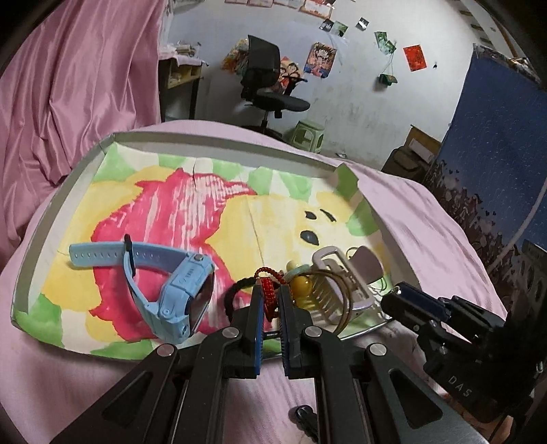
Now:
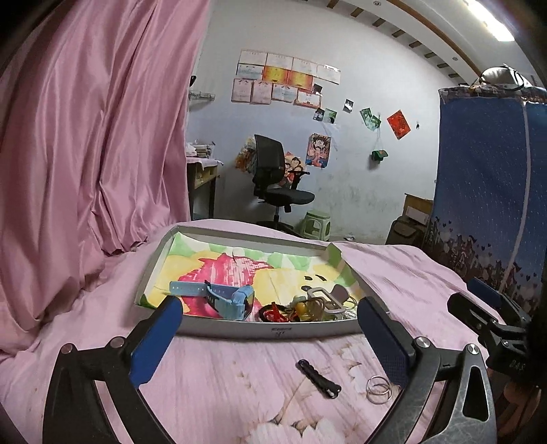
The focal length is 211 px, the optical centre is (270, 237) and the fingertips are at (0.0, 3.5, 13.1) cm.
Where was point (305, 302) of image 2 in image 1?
[308, 276]
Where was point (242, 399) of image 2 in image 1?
out of view
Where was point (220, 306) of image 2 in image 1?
[142, 312]
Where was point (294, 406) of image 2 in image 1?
out of view
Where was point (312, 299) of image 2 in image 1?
[321, 272]
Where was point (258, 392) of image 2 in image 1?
out of view
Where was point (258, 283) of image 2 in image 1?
[230, 226]
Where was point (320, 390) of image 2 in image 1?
out of view
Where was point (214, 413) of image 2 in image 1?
out of view
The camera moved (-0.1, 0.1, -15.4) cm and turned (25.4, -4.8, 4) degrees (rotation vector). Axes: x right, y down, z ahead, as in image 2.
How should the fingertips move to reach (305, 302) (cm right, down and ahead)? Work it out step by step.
In image 1: (308, 276)
Lens distortion: small
Without the rotation = (308, 276) rotated by (-25.4, 4.8, -4) degrees = (344, 387)
Disparity in y = 387 - 302 = 85 px
Pixels from centre = 387 - 237 = 150 px
Depth = (focal length * move down - pixels from centre * move ahead) / disparity = (211 * 0.1 - 150 * (-15.4)) / 85 = (21.1 - (-2310)) / 85 = 2331.1 / 85 = 27.4 cm
Right of the camera ≈ 4.8 cm
Down from the camera ≈ 8.8 cm
From the fingertips = (right, down, depth) - fingertips = (4.8, 8.8, 27.4) - (0.0, 3.5, 13.1) = (4.8, 5.3, 14.3) cm
Between the fingers? no
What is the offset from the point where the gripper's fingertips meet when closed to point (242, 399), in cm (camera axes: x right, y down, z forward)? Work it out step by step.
In image 1: out of view, so can't triangulate
Depth ≈ 13.5 cm
Right of the camera ≈ -2.3 cm
Down from the camera ≈ 13.3 cm
From the fingertips = (right, down, depth) - fingertips = (-2.3, 13.3, 13.5) - (0.0, 3.5, 13.1) = (-2.3, 9.8, 0.4) cm
Between the fingers? no
